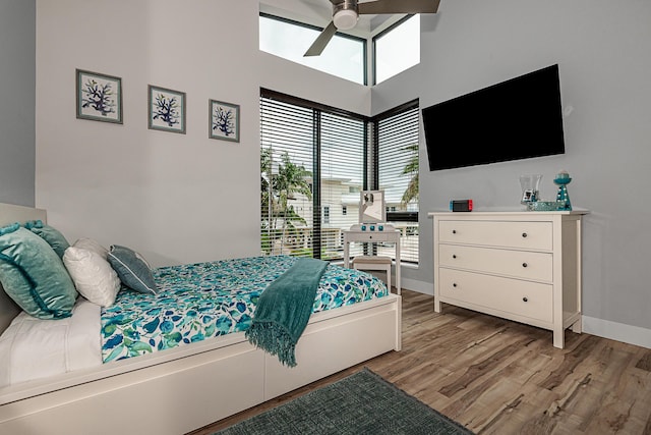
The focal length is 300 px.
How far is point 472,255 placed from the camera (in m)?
2.62

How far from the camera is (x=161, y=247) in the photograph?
2.81 m

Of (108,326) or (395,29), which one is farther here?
(395,29)

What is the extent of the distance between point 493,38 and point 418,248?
2.34 metres

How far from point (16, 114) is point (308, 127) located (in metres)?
2.70

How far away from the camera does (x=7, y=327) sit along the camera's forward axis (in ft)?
4.16

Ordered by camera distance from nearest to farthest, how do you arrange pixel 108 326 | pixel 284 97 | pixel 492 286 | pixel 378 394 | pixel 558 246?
1. pixel 108 326
2. pixel 378 394
3. pixel 558 246
4. pixel 492 286
5. pixel 284 97

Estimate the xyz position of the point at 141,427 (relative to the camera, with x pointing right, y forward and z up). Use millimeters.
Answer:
(-754, 1219, -861)

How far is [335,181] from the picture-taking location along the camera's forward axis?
4.10 meters

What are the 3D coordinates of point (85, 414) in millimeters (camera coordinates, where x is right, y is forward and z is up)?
(-901, 1116, -738)

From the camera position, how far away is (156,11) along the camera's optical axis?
9.14 feet

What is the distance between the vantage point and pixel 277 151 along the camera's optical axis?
11.9 ft

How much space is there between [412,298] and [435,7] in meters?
2.75

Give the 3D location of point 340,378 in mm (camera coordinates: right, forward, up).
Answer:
(87, 1755, -950)

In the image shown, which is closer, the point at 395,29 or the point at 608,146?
the point at 608,146

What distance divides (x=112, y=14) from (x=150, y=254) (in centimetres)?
212

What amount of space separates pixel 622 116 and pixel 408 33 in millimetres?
2652

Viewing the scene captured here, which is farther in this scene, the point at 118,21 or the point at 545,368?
the point at 118,21

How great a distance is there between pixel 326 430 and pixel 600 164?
2.70m

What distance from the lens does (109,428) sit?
1.16 m

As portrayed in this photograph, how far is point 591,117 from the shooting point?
2.33m

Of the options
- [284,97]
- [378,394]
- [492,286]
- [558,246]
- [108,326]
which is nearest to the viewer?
[108,326]

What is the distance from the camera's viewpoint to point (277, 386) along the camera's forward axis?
1562 millimetres
